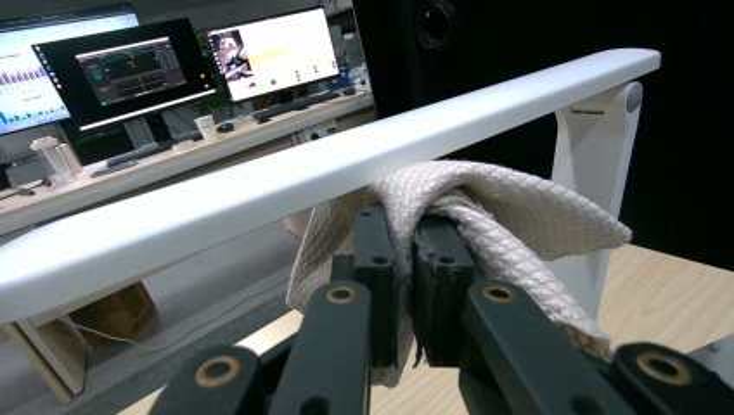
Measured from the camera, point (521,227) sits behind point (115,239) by 35 mm.
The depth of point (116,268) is 86 mm.
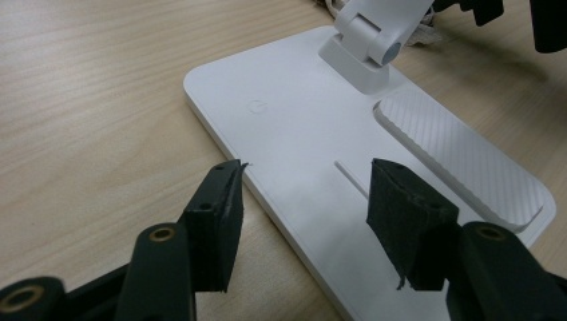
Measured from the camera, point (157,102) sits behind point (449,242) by 96 mm.
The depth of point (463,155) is 144 mm.
